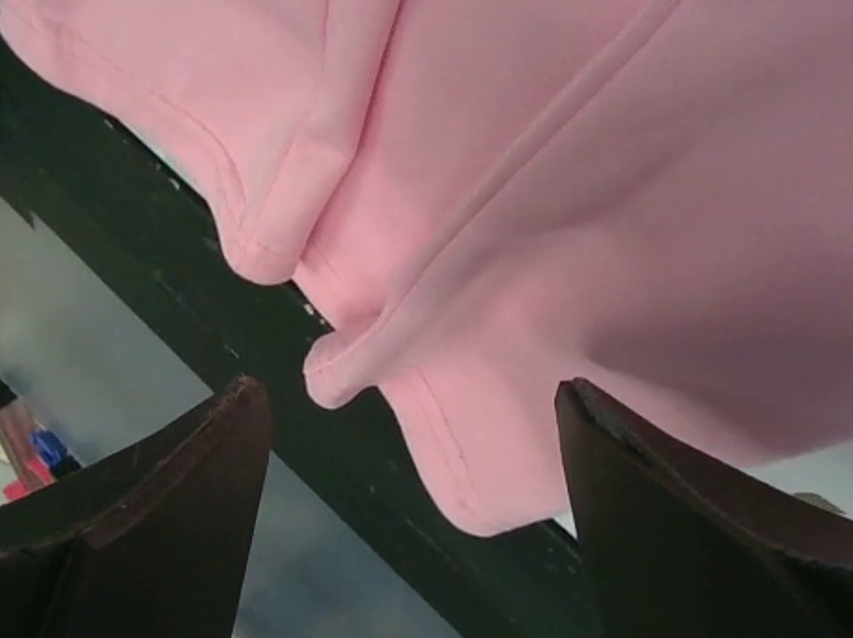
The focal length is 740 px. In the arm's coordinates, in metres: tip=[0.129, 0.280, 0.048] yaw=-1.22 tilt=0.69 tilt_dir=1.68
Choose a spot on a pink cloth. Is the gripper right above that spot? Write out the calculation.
Pink cloth: at (633, 116)
Spot straight below the gripper: (509, 298)
Error right in the image ≈ 0.020 m
Error up in the image ≈ 0.052 m
Image right, in the arm's axes = (cos(yaw), sin(yaw)) = (cos(-1.22), sin(-1.22)) = (0.344, -0.939)
Image up, in the arm's axes = (-sin(yaw), cos(yaw)) = (0.939, 0.344)
Move = error right × image right + error up × image up = 0.020 × (0.344, -0.939) + 0.052 × (0.939, 0.344) = (0.056, -0.001) m
New position = tip + move = (0.129, 0.280) + (0.056, -0.001) = (0.185, 0.279) m
Distance to move = √(0.056² + (-0.001)²) = 0.056 m
Lined up (within 0.02 m)? 0.056 ≥ 0.02, so no
